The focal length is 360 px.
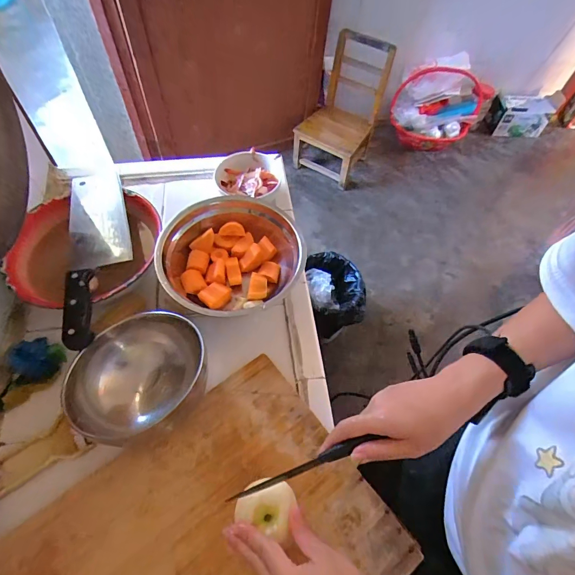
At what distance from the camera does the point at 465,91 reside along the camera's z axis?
1869 mm

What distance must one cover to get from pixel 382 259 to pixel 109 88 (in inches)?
49.83

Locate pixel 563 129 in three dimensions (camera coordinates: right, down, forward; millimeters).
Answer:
(1633, -934, 2126)

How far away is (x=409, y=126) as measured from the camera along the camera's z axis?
185.7 centimetres

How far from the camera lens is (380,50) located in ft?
4.871

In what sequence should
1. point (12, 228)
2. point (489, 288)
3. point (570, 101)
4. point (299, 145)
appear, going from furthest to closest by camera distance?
point (570, 101) > point (299, 145) > point (489, 288) > point (12, 228)

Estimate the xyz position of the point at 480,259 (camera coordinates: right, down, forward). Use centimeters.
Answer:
(78.8, -11.6, 146.6)

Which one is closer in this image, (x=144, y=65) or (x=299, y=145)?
(x=144, y=65)

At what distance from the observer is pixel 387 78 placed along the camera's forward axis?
1653mm

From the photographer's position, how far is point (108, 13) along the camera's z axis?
1.145 metres

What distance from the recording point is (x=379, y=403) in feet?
1.092

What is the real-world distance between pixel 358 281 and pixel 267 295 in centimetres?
66.1

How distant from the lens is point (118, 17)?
45.28 inches

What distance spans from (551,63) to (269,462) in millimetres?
2452

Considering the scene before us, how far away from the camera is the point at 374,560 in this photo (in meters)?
0.362

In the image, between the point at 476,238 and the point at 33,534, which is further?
the point at 476,238

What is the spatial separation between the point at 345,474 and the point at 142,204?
0.481 m

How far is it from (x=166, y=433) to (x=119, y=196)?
354 mm

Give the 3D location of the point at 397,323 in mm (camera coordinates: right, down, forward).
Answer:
(426, 139, 1388)

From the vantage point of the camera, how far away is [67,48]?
124.1cm

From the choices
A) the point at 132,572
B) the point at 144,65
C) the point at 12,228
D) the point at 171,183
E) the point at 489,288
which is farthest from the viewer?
the point at 489,288

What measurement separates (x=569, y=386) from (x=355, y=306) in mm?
809

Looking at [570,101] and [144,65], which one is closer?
[144,65]
